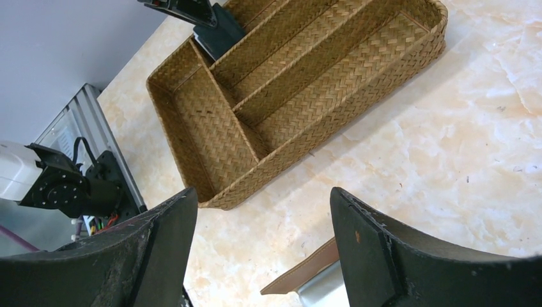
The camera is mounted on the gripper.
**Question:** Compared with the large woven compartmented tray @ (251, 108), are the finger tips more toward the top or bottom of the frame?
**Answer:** Bottom.

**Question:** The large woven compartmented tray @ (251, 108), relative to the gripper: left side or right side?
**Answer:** Left.

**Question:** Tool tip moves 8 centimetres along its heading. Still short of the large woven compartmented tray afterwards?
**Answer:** Yes.

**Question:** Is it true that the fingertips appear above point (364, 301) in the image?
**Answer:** Yes.

